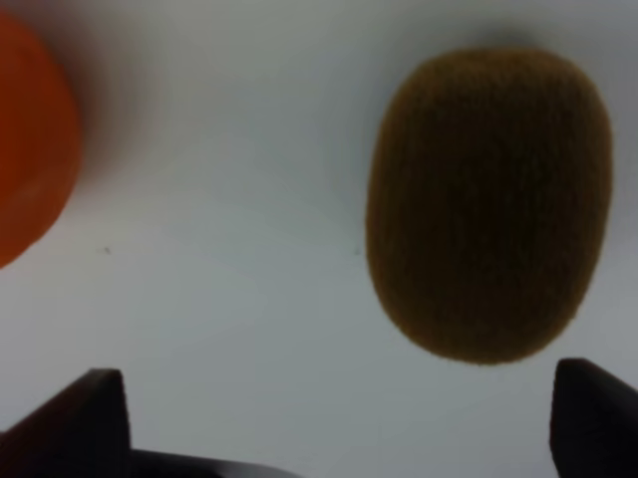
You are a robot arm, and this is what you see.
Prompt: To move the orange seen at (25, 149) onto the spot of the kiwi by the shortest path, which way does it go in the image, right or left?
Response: right

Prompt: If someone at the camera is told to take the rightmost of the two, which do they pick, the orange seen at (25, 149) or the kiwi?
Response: the kiwi

